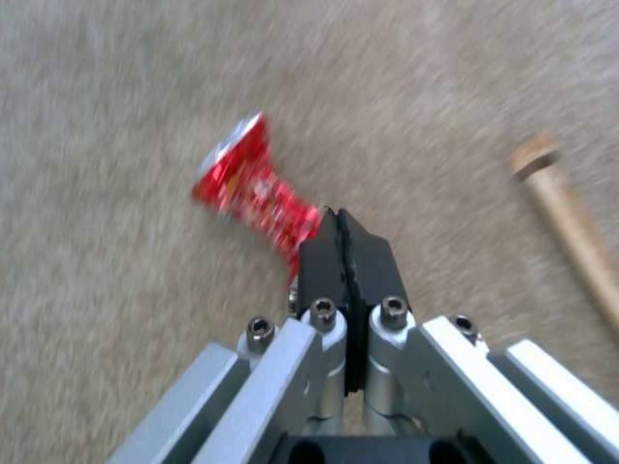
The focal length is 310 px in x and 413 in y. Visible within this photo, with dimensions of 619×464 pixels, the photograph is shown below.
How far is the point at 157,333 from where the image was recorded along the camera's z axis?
0.573 feet

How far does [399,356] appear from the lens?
8.8 cm

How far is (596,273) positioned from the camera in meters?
0.18

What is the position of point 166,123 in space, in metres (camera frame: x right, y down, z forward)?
(-0.097, -0.055, 0.210)

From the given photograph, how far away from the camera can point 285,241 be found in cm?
17.0

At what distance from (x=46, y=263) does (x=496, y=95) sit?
30.7 centimetres

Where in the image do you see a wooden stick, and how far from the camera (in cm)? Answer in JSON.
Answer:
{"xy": [568, 213], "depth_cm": 18.6}

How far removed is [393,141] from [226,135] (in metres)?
0.11

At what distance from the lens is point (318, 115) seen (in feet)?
0.70

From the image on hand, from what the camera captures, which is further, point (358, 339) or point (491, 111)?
point (491, 111)

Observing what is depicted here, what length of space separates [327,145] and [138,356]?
14.8 centimetres

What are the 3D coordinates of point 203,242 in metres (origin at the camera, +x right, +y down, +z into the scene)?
(-0.065, 0.005, 0.188)

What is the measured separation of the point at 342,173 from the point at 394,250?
0.163 ft

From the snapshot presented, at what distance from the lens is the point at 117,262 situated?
0.18 meters

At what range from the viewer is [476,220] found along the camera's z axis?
0.633 feet

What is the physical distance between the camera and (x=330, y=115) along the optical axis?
0.21 metres

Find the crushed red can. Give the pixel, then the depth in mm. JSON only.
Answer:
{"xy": [252, 183], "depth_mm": 163}

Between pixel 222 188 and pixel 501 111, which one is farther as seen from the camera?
pixel 501 111

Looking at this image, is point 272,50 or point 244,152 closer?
point 244,152
